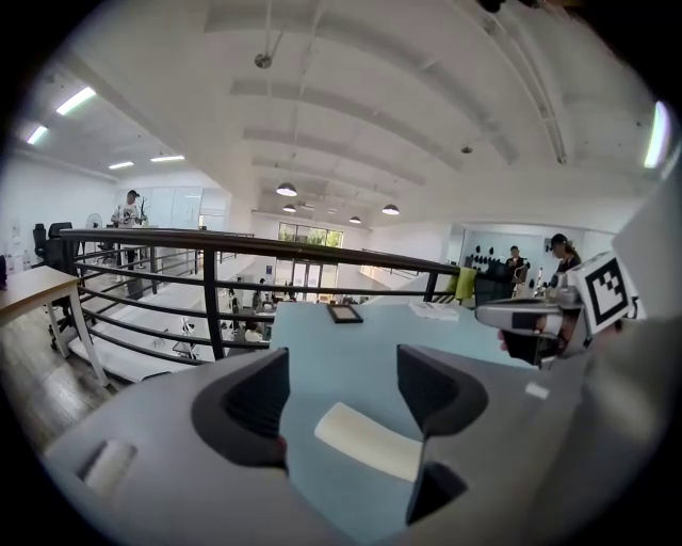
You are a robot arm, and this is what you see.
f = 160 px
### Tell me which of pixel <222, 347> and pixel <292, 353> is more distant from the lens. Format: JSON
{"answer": "pixel <222, 347>"}

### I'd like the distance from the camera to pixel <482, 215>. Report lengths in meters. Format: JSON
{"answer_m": 2.99}

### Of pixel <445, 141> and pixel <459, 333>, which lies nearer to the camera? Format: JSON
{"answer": "pixel <459, 333>"}

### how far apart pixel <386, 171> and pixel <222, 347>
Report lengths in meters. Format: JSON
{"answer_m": 5.16}

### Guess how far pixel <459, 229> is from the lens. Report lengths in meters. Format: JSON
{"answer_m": 4.79}

